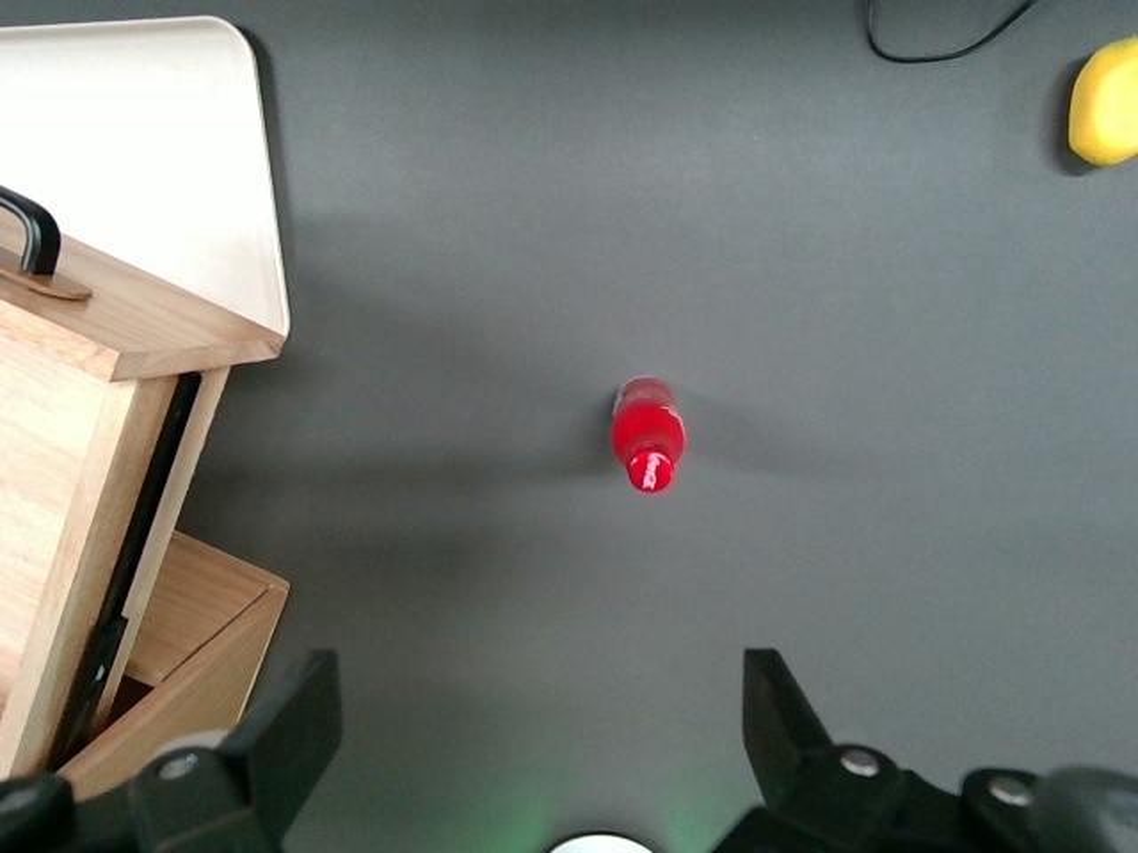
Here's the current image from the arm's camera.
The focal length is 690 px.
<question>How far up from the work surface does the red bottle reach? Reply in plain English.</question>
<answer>The red bottle stands 7.5 inches high.</answer>
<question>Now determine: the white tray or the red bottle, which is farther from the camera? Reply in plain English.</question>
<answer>Of the white tray and the red bottle, the one with the larger depth is the white tray.</answer>
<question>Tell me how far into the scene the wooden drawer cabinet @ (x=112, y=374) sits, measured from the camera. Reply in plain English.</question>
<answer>The distance from the camera to the wooden drawer cabinet @ (x=112, y=374) comes out to 11.6 inches.</answer>
